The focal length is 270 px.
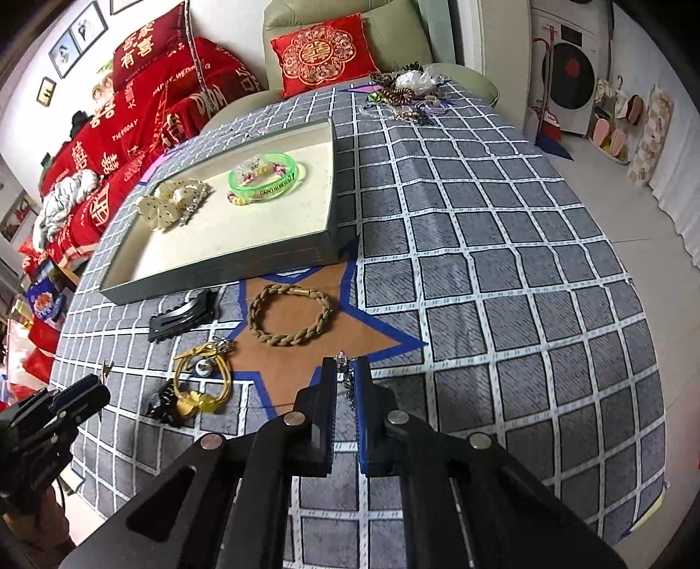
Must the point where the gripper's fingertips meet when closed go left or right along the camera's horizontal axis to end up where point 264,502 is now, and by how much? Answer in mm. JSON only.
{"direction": "left", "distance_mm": 18}

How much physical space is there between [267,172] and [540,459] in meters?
0.367

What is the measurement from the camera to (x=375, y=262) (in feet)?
0.641

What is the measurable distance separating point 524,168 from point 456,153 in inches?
3.13

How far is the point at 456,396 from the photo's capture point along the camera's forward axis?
0.136 metres

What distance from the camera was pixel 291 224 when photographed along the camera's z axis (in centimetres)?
23.4

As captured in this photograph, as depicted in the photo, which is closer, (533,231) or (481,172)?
(533,231)

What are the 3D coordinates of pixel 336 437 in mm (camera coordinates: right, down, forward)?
(-4, 79, 140)

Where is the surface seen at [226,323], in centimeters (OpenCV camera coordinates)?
(-9.2, 1.9, 19.9)

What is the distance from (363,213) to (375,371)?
136mm

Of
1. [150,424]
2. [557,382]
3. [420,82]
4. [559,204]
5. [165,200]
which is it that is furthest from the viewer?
[420,82]

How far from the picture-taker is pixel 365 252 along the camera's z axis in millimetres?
202

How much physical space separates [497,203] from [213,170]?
366mm

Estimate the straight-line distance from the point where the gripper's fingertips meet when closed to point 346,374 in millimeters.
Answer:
17

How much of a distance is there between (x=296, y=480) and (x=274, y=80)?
4.762ft

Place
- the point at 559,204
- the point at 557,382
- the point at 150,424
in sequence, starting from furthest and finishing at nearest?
the point at 559,204 → the point at 150,424 → the point at 557,382

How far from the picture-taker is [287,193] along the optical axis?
0.261 metres

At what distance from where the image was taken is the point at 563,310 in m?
0.141

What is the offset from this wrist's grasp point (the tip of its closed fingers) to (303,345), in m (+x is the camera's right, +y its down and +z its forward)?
(-0.027, -0.006, 0.045)

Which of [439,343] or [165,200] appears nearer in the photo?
[439,343]

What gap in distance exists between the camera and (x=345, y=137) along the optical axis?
308 mm

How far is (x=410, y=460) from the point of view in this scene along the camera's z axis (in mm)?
57

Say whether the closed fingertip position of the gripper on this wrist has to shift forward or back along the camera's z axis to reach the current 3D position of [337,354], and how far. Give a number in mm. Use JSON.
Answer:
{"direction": "forward", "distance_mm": 37}

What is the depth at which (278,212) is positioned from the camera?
247mm

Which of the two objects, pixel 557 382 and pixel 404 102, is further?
pixel 404 102

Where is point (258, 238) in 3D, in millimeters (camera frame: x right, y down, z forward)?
(-78, -56, 235)

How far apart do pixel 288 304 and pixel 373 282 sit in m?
0.063
